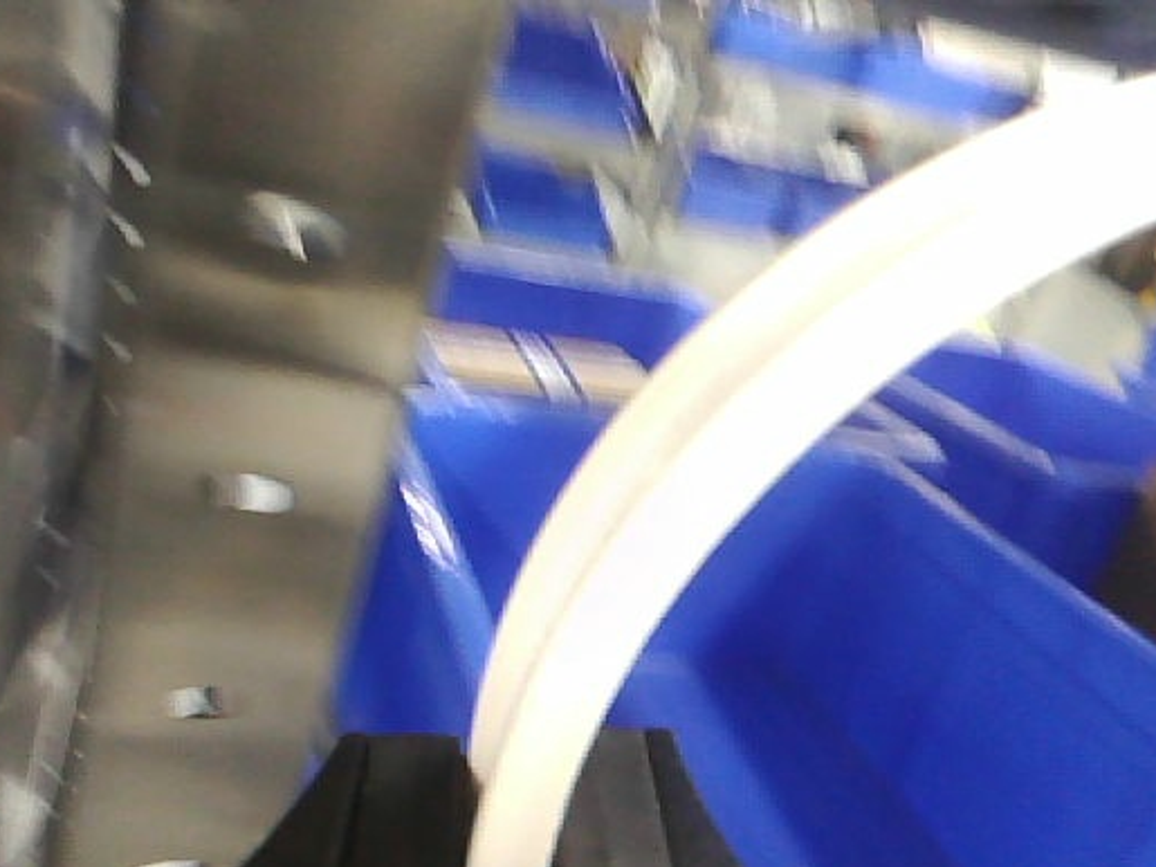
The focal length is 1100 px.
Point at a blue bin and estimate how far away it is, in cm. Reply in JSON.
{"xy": [959, 744], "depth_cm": 57.1}
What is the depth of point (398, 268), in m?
0.197
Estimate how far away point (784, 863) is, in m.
0.546
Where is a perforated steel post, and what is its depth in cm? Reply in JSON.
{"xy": [131, 517], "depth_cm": 20.6}
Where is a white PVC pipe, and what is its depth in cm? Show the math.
Pixel: (735, 430)
Edge pixels: (483, 788), (1120, 84)
Apparent size = √((1120 - 483)² + (788 - 84)²) = 949 px
True size ≈ 7.9 cm
Depth = focal length · true size / apparent size = 1100 · 7.9 / 949 = 9.2 cm
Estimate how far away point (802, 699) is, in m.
0.678
